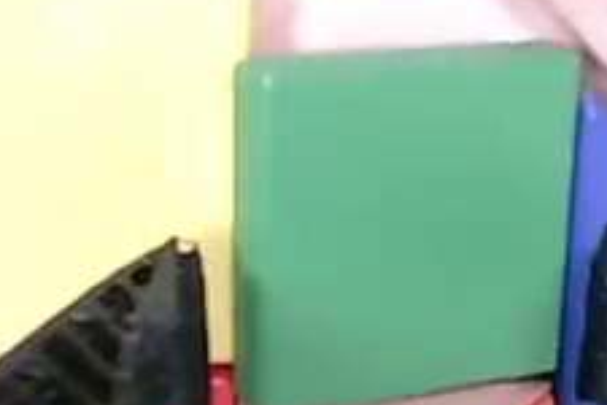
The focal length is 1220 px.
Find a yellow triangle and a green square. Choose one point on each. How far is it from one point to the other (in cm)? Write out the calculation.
Yellow triangle: pixel (33, 128), depth ≈ 12.6 cm
Green square: pixel (400, 174), depth ≈ 12.7 cm
Gap across the image ≈ 3.8 cm
Depth gap = 12.7 - 12.6 = 0.1 cm
Straight-line distance = sqrt(gap across the image^2 + depth gap^2) = sqrt(3.8^2 + 0.1^2) = 3.8 cm
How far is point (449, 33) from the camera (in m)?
0.14
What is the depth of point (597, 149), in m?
0.14
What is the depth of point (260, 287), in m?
0.12
